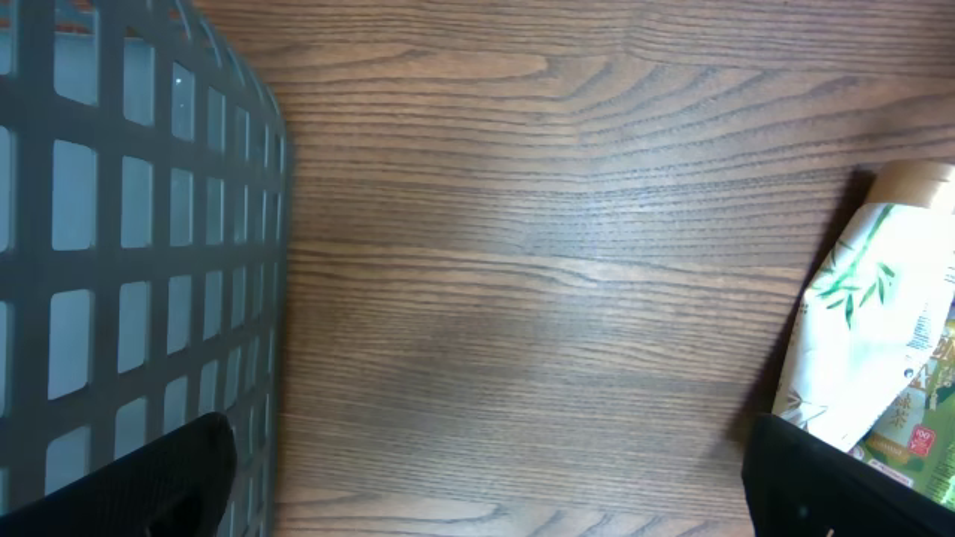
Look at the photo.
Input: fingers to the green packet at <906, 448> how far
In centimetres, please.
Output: My estimate: 29.8 cm.
